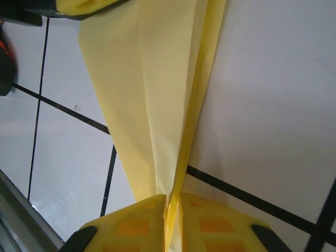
gripper lateral delta to the paper plane at <157, 105> - 0.7 centimetres left.
the paper plane at <157, 105> ahead of fingertips along the approach axis - 2.7 centimetres.
